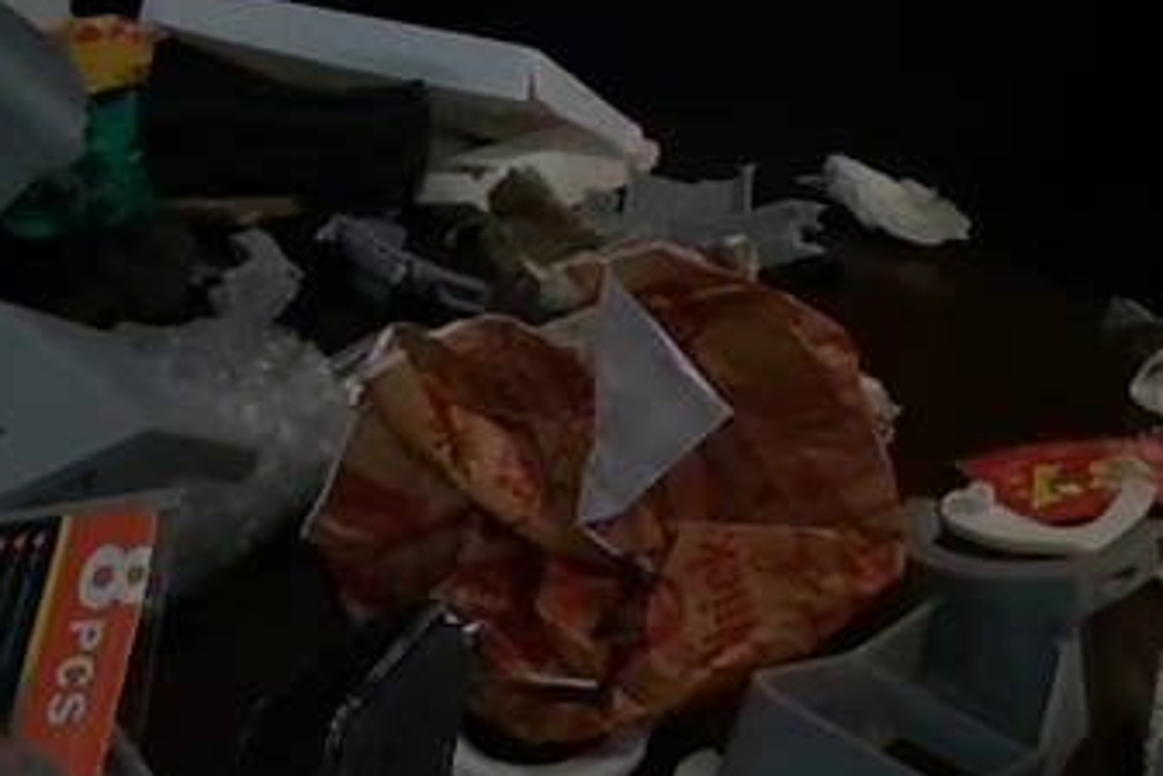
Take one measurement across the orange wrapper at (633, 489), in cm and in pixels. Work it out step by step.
Actual size ≈ 12.7 cm
Edges: (339, 581), (872, 416)
Size in pixels = √((872 − 339)² + (581 − 416)²) = 558 px
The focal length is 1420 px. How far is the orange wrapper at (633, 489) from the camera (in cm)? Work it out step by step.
Depth = focal length × actual size ÷ size in pixels = 1420 × 12.7 ÷ 558 = 32.3 cm
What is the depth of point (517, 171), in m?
0.51
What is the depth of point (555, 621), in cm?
30.3
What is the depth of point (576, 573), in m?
0.31
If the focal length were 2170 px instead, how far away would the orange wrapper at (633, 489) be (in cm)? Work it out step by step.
Depth = focal length × actual size ÷ size in pixels = 2170 × 12.7 ÷ 558 = 49.4 cm
